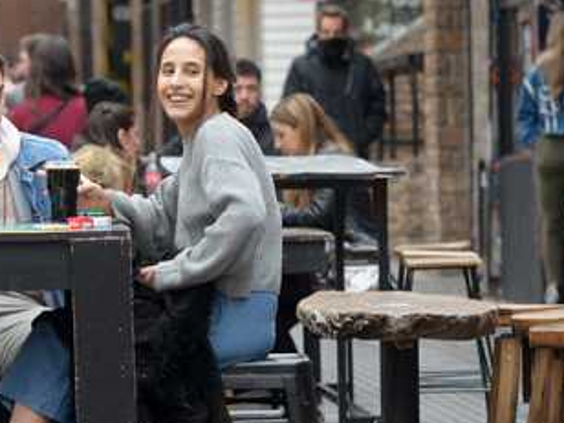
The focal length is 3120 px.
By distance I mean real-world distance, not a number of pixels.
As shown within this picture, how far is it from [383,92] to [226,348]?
13191 mm

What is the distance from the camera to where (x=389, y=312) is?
8.29 metres

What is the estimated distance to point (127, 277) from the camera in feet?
23.8

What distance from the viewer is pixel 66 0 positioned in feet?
213

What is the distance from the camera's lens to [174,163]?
36.6 feet

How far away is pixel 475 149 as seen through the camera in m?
24.9

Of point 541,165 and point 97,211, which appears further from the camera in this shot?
point 541,165

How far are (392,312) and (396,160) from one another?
20.7 m

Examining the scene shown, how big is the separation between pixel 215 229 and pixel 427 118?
18487 mm

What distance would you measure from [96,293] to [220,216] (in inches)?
37.1

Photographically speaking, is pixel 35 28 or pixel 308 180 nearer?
pixel 308 180

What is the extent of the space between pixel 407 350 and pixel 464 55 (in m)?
17.1

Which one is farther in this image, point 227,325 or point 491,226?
point 491,226

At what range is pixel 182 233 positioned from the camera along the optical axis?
835 centimetres

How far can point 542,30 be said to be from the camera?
71.7ft

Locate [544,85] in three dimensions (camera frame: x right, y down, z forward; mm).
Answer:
(1715, -825, 20321)

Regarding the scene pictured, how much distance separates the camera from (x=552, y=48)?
2038cm

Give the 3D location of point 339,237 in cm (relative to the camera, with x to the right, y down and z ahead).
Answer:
(21, 10, 1160)

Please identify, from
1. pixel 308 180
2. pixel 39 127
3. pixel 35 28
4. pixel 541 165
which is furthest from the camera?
pixel 35 28

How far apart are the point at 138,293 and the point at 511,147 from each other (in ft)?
52.2

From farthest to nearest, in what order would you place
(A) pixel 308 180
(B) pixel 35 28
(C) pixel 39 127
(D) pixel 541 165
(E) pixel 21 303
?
(B) pixel 35 28 > (D) pixel 541 165 > (C) pixel 39 127 > (A) pixel 308 180 > (E) pixel 21 303

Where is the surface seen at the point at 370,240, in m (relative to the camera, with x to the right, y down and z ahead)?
(0.40, 0.13, 13.96)

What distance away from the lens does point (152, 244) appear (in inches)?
333
